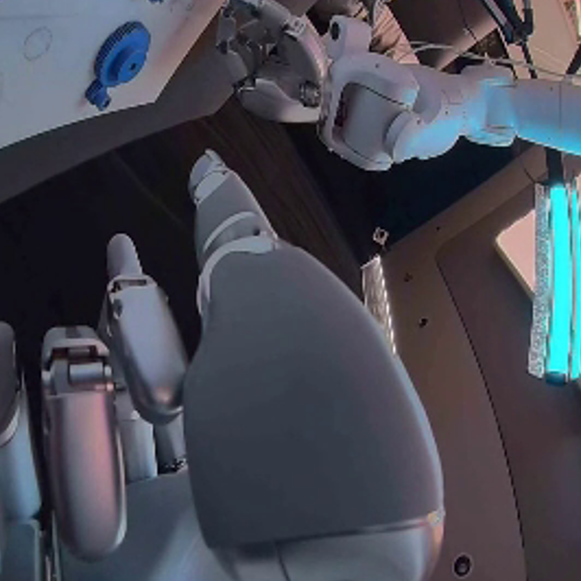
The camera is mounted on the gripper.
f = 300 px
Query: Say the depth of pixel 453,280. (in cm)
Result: 208.5
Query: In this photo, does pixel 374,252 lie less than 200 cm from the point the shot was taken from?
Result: no
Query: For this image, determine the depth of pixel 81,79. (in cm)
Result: 19.2
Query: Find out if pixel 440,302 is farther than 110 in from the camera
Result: no
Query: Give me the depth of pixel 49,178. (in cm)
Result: 26.0
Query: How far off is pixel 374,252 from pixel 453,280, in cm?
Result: 100.1
